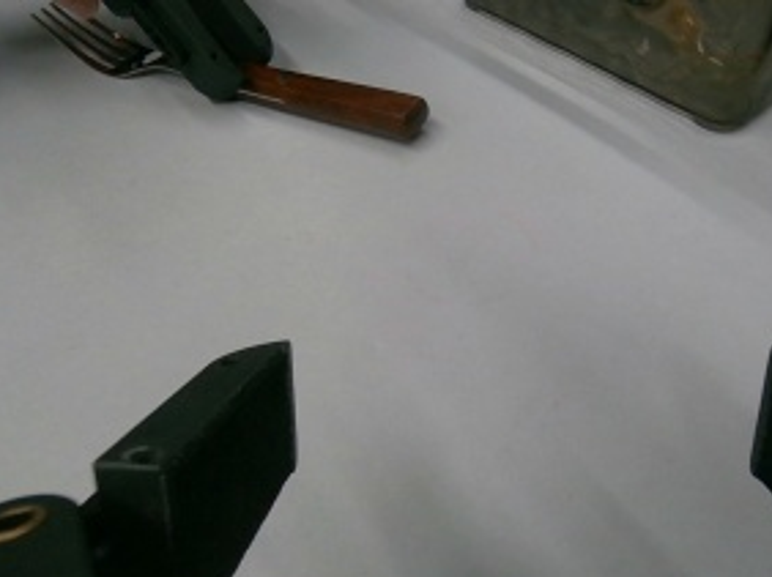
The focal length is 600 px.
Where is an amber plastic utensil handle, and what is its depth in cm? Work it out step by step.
Location: (387, 113)
Edges: (330, 122), (339, 79)
Size in pixels = sqrt((339 - 330)**2 + (122 - 79)**2) = 44 px
Physical size ~ 1.7 cm
Depth = focal length * physical size / size in pixels = 600 * 1.7 / 44 = 23.2 cm
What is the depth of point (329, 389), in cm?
15.6
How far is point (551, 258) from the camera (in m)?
0.175
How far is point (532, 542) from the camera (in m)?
0.127
